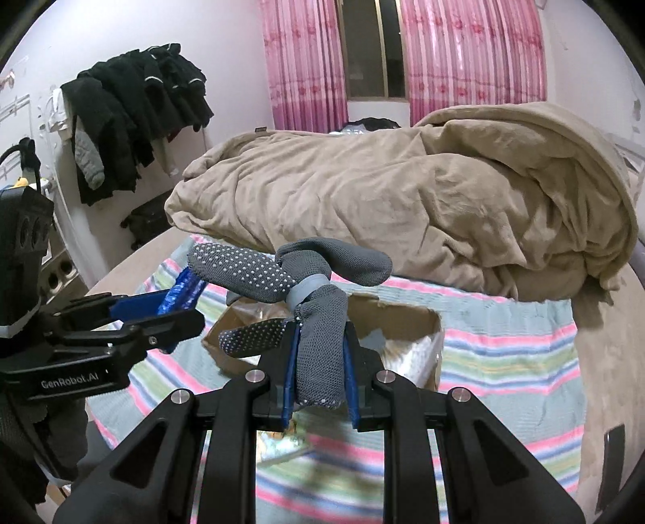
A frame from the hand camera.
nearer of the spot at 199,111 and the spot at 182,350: the spot at 182,350
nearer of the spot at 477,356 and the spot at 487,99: the spot at 477,356
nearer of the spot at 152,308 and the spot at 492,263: the spot at 152,308
